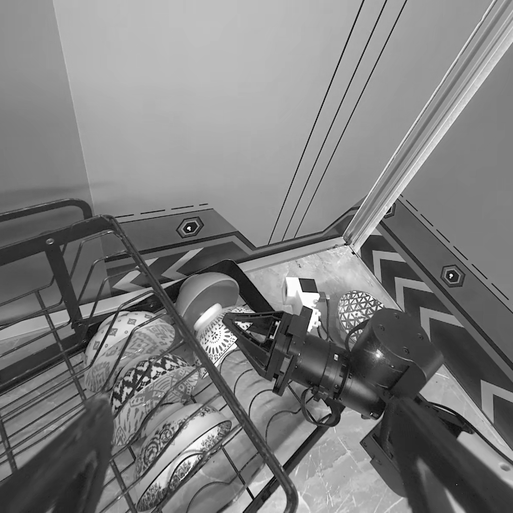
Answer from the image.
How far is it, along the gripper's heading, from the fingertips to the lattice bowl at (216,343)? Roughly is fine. 22 cm
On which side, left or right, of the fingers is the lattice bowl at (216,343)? left
